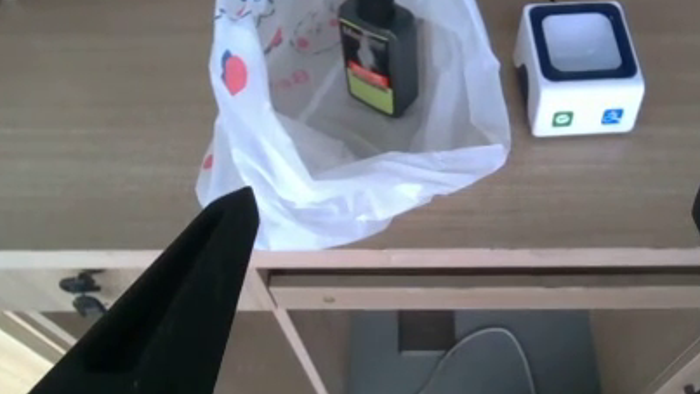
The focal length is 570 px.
> Would you say the point at (348, 82) lies more than 50 inches from where the camera is?
No
> Depth estimate for the point at (46, 132), please. Report lengths in inches. No need to be exact.
23
> From this vantage point, how far off is the point at (240, 221), in inches? No need to be exact.
5
> dist the point at (240, 221) to the point at (482, 294), in inches? No need to be exact.
18
> Estimate the distance between the camera and the point at (91, 304). Report lengths in inches. No need to be exact.
22
